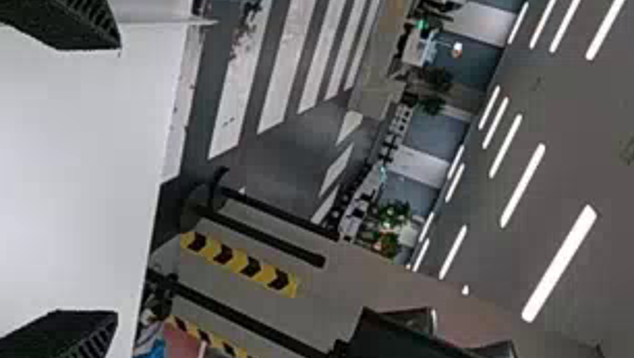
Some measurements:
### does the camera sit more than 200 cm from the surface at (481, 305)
yes

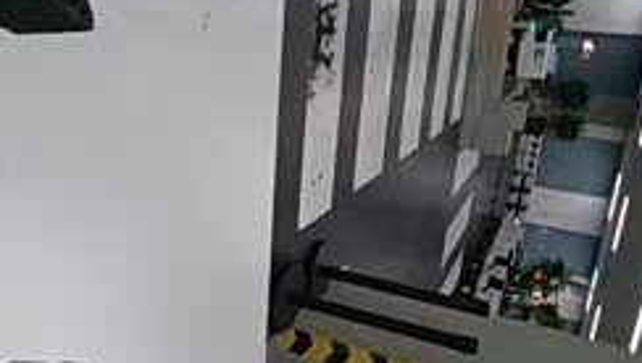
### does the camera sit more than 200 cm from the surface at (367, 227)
yes

